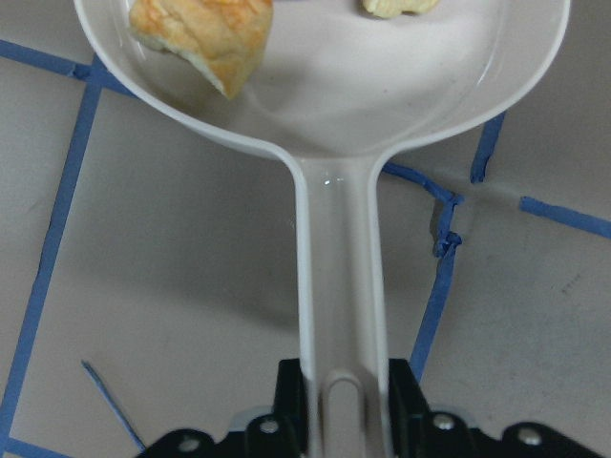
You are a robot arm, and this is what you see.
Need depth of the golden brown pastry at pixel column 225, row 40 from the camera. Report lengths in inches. 8.0
